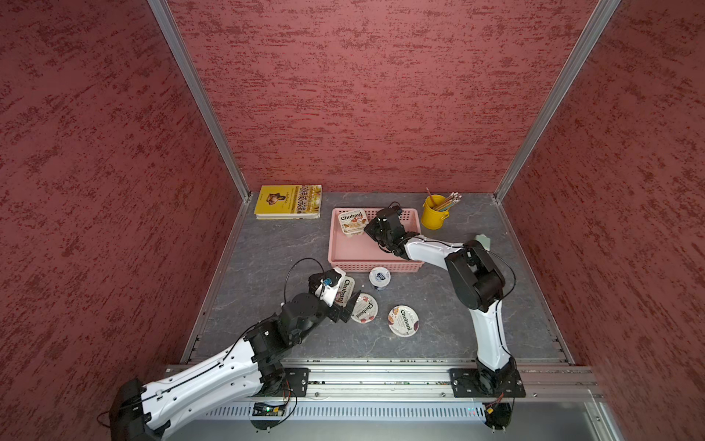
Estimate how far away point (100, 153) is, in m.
0.571
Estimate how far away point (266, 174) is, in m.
1.194
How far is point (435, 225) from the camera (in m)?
1.095
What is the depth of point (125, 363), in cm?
63.6
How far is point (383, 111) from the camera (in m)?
0.958
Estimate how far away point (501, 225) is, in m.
1.145
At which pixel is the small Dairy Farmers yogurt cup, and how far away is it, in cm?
(379, 276), 90.5 cm
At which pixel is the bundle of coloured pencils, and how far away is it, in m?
(453, 198), 0.992 m
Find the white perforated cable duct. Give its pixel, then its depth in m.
(236, 411), 0.716 m
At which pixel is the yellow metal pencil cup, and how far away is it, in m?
(432, 218), 1.061 m
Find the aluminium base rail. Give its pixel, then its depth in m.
(318, 382), 0.767 m
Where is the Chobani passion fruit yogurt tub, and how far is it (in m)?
(403, 320), 0.816 m
